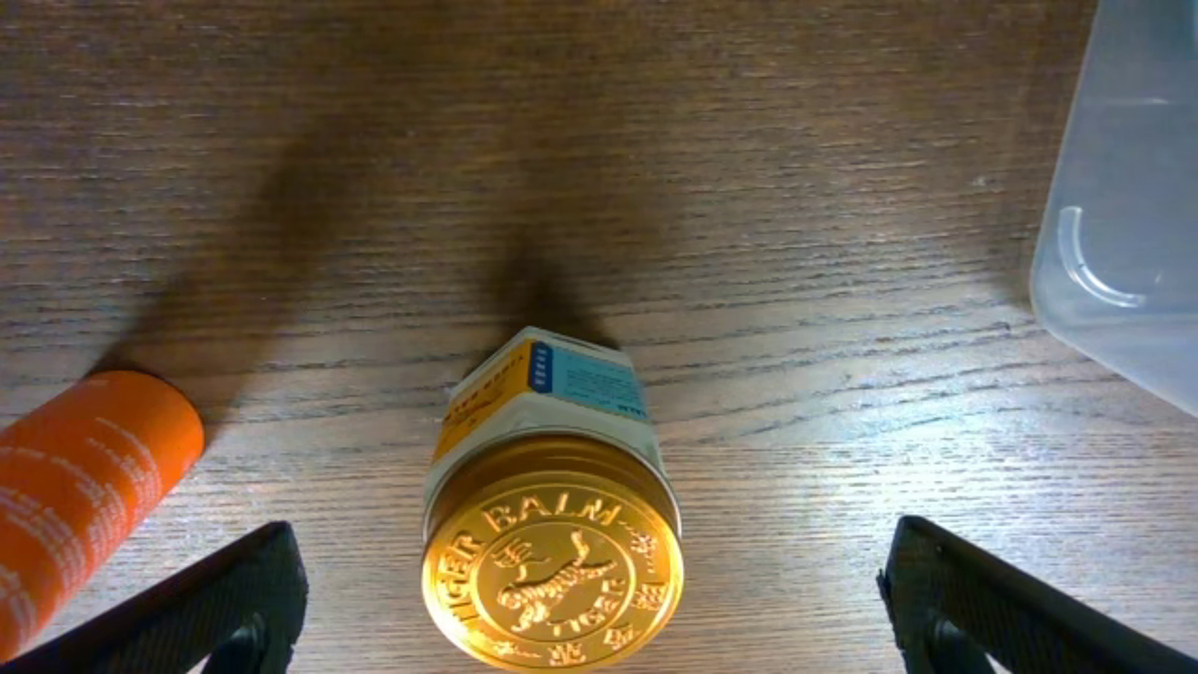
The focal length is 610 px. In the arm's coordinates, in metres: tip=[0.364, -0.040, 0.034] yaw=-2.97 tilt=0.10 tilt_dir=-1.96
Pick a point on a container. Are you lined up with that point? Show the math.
Container: pixel (551, 577)
Where the gripper would land: (594, 552)
Error right in the picture ≈ -0.006 m
Error up in the picture ≈ 0.003 m
Picture right, in the arm's axes = (cos(yaw), sin(yaw)) = (cos(-2.97), sin(-2.97)) = (-0.985, -0.171)
Picture up, in the arm's axes = (-sin(yaw), cos(yaw)) = (0.171, -0.985)
Move = error right * picture right + error up * picture up = -0.006 * (-0.985, -0.171) + 0.003 * (0.171, -0.985) = (0.006, -0.002) m
Goal = tip + move = (0.364, -0.040) + (0.006, -0.002) = (0.370, -0.042) m
Length of the move = sqrt(0.006^2 + (-0.002)^2) = 0.006 m
Lined up (within 0.02 m)? 0.006 < 0.02, so yes
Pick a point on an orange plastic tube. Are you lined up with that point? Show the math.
Orange plastic tube: pixel (105, 446)
Where the gripper would land: (594, 552)
Error right in the picture ≈ -0.086 m
Error up in the picture ≈ 0.008 m
Picture right, in the arm's axes = (cos(yaw), sin(yaw)) = (cos(-2.97), sin(-2.97)) = (-0.985, -0.171)
Picture up, in the arm's axes = (-sin(yaw), cos(yaw)) = (0.171, -0.985)
Move = error right * picture right + error up * picture up = -0.086 * (-0.985, -0.171) + 0.008 * (0.171, -0.985) = (0.086, 0.007) m
Goal = tip + move = (0.364, -0.040) + (0.086, 0.007) = (0.450, -0.033) m
Length of the move = sqrt(0.086^2 + 0.007^2) = 0.086 m
Lined up (within 0.02 m)? 0.086 >= 0.02, so no
